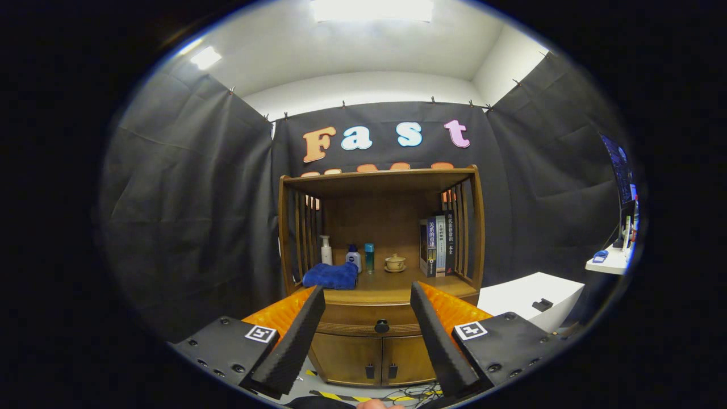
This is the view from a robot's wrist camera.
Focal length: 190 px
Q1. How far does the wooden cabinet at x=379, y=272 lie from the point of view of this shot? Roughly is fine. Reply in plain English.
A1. The wooden cabinet at x=379, y=272 has a depth from the camera of 80 cm.

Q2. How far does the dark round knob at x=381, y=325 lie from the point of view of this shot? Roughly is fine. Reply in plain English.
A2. The dark round knob at x=381, y=325 has a depth from the camera of 42 cm.

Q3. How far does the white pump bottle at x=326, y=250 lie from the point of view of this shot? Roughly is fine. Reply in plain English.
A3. The white pump bottle at x=326, y=250 has a depth from the camera of 79 cm.

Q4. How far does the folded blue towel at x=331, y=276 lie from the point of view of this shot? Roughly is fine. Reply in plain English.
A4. The folded blue towel at x=331, y=276 has a depth from the camera of 57 cm.

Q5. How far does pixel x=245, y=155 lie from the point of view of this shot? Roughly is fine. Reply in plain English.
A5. Pixel x=245, y=155 has a depth from the camera of 113 cm.

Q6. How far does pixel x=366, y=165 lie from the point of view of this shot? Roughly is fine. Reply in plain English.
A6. Pixel x=366, y=165 has a depth from the camera of 137 cm.

